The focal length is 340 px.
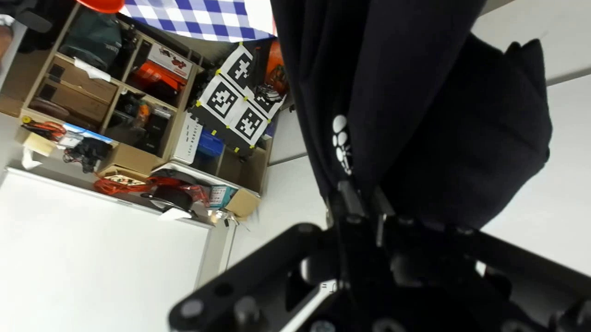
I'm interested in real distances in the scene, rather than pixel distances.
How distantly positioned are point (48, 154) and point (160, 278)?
3.200 feet

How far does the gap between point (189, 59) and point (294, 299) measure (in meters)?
2.416

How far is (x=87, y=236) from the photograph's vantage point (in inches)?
76.29

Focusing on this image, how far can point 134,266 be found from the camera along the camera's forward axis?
2.072 m

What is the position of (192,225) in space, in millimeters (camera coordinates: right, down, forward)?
(-717, 410, 2348)

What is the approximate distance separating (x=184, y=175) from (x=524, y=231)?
1.754 meters

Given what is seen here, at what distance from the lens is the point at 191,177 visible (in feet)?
7.006

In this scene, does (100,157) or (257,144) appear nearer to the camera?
(100,157)

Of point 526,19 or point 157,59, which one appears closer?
point 526,19

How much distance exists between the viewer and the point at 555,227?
1.071m

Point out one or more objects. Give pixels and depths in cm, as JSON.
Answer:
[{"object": "shirt", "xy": [401, 92], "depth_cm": 13.0}]

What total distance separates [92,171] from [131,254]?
0.567 meters

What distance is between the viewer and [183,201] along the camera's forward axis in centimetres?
211.4

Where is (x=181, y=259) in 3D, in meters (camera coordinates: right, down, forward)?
(-0.763, 0.625, 2.266)

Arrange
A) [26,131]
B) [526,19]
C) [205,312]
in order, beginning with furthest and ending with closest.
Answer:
[26,131] > [526,19] > [205,312]

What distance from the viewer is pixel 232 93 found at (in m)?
2.153

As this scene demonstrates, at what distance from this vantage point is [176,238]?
89.14 inches

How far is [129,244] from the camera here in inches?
81.68
